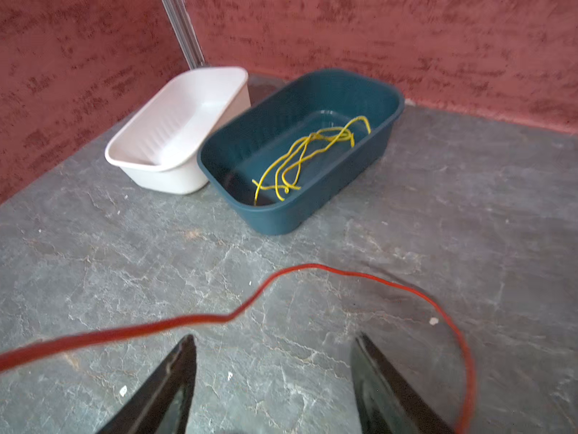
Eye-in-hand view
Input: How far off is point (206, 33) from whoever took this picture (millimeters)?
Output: approximately 586 millimeters
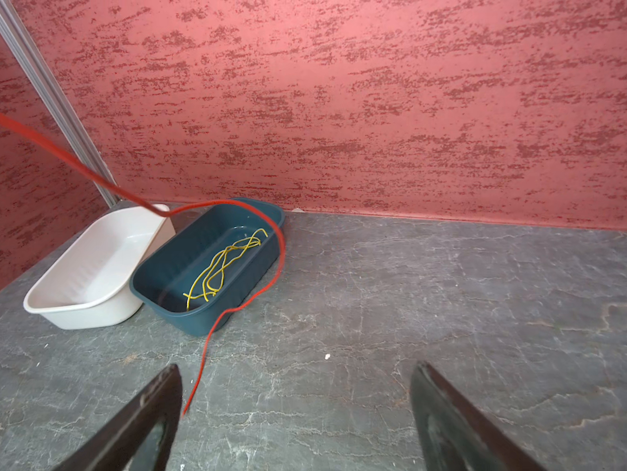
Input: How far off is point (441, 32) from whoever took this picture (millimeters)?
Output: approximately 358 millimeters
